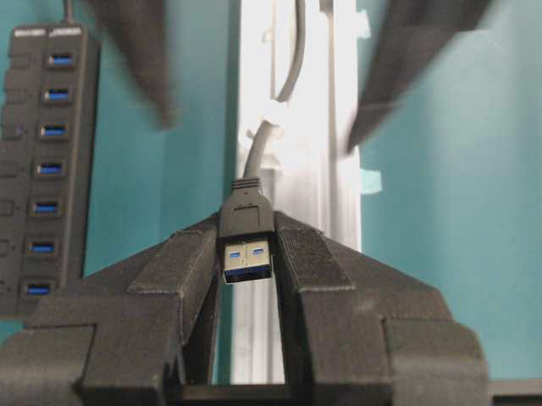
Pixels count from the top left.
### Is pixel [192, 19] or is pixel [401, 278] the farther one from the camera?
pixel [192, 19]

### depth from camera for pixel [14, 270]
roughly 0.270 metres

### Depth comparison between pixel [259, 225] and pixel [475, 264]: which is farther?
pixel [475, 264]

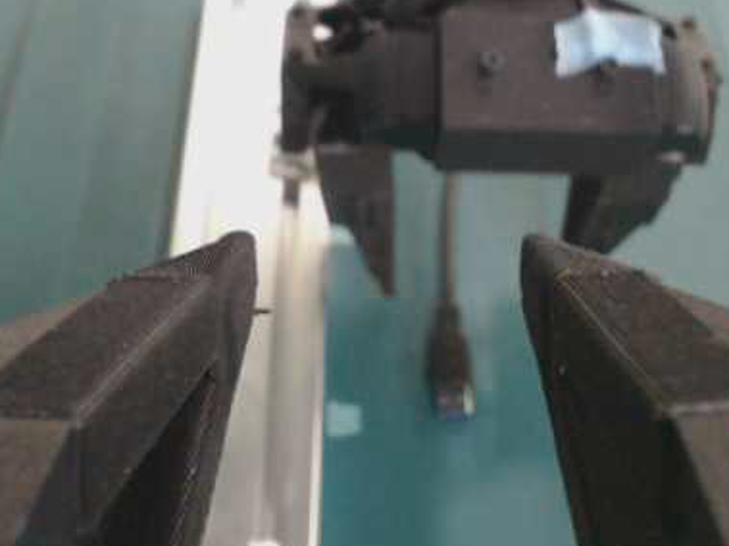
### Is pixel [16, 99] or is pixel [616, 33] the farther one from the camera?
pixel [16, 99]

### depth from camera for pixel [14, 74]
roughly 0.564 metres

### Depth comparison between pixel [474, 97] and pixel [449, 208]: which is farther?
pixel [449, 208]

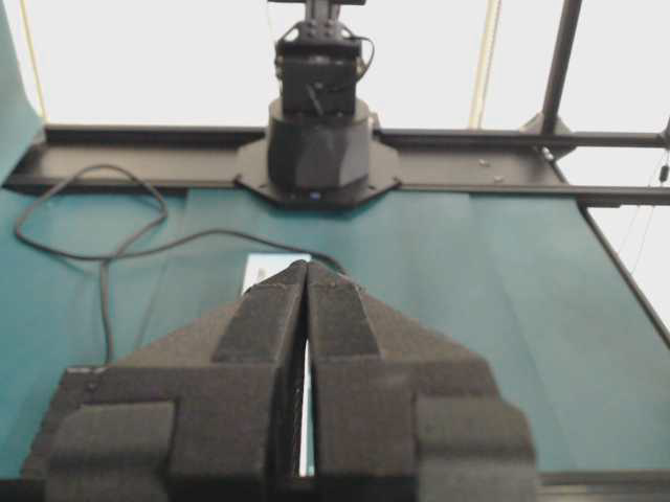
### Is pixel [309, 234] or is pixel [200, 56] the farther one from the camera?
pixel [200, 56]

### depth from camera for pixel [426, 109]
roughly 1.071 metres

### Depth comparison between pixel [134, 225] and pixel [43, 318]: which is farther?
pixel [134, 225]

